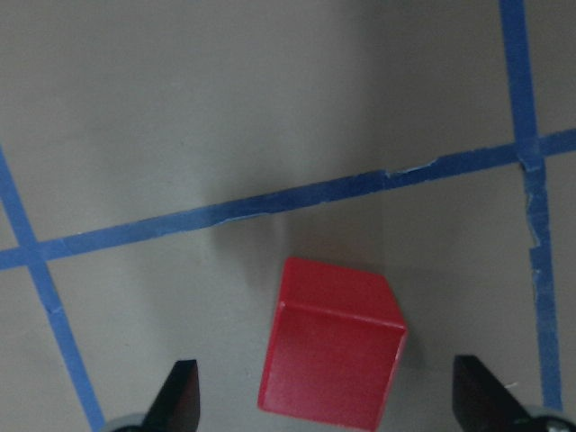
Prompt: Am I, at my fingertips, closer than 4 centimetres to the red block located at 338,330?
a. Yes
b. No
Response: a. Yes

